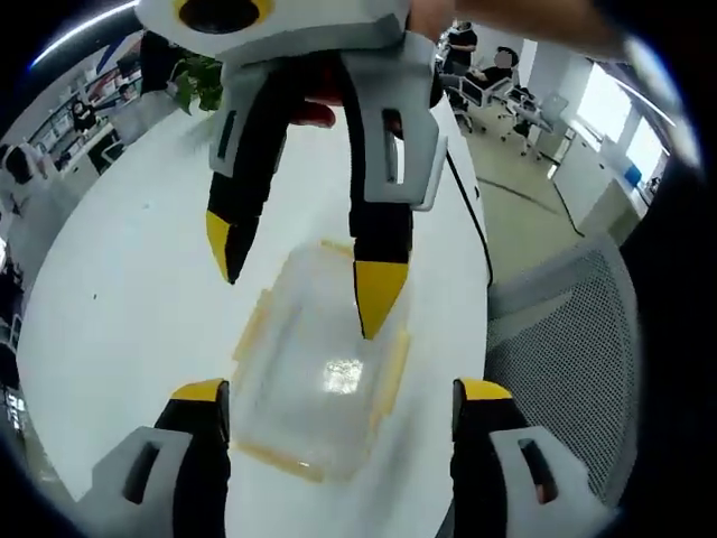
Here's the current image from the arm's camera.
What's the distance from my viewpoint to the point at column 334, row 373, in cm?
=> 21.5 cm.
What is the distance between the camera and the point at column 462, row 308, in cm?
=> Its depth is about 25.3 cm.
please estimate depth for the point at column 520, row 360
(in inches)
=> It's 8.2 in away.
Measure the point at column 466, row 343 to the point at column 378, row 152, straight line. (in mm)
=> roughly 233 mm
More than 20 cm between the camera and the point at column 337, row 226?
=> yes
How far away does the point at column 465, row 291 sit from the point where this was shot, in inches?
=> 10.4 in from the camera.
